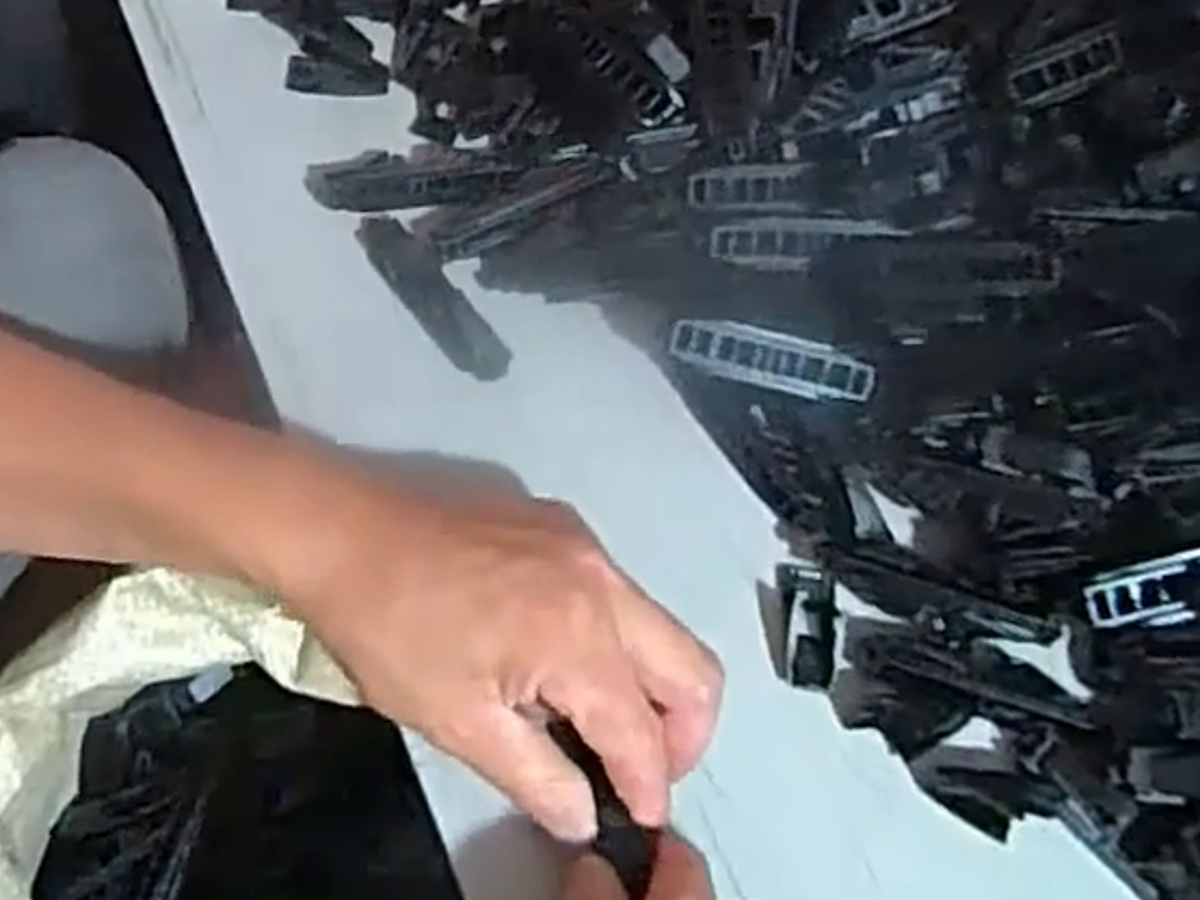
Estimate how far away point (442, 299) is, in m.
0.494
